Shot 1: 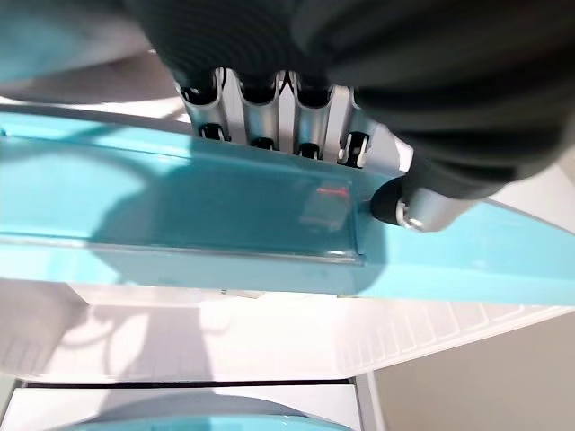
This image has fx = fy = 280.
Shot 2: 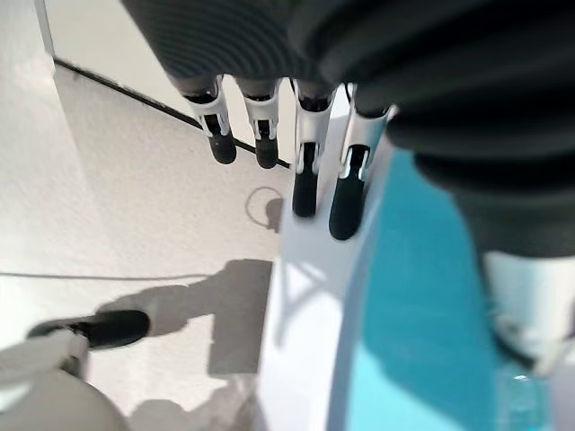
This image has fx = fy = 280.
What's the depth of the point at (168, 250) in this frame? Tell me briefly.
The depth is 26.1 inches.
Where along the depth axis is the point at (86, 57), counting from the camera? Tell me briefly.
Estimated at 22.7 inches.
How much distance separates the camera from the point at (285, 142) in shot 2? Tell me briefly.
It's 29.9 inches away.
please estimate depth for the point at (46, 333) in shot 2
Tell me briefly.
About 20.0 inches.
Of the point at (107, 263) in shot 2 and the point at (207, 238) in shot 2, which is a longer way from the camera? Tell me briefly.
I'd go with the point at (207, 238) in shot 2.
